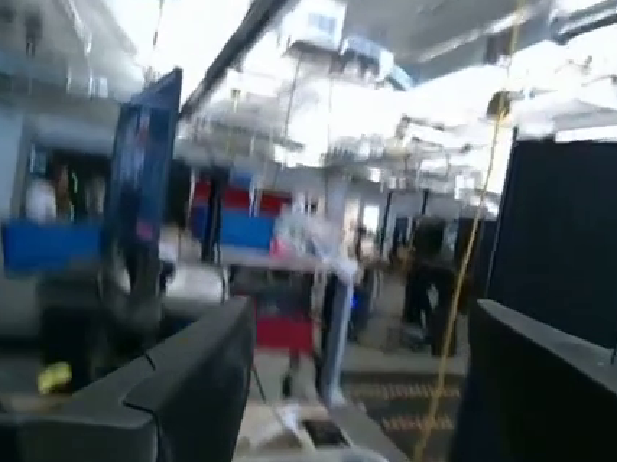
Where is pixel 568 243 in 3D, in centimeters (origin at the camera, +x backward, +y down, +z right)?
(-185.6, 5.0, 104.7)

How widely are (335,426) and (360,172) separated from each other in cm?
401.7

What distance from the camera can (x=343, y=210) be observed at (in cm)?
476.5

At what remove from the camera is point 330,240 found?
2.99 m

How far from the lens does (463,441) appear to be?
1935mm

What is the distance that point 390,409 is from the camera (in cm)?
314.3

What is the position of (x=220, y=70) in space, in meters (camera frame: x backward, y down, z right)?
(-3.480, -1.186, -0.647)

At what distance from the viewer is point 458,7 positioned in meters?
3.27

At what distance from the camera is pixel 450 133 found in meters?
4.78

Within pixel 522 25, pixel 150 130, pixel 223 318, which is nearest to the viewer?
pixel 223 318

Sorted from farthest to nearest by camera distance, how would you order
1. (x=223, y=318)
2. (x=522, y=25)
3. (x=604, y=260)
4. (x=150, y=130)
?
(x=522, y=25), (x=604, y=260), (x=150, y=130), (x=223, y=318)

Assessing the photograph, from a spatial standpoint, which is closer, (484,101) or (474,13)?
(474,13)

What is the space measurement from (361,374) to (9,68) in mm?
3635

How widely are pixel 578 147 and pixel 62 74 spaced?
3.70 metres

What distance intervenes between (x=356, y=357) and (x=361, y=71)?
2472 millimetres

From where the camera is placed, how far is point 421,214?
4755 millimetres

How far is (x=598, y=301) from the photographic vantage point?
173.0 centimetres

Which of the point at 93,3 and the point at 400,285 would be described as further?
the point at 400,285

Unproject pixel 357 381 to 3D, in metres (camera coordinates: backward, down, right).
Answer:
(-3.567, 1.155, 0.377)

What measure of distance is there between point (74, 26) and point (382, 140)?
9.449 ft

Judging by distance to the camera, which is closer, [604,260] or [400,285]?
[604,260]

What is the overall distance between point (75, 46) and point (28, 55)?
359mm

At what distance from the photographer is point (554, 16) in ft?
10.39
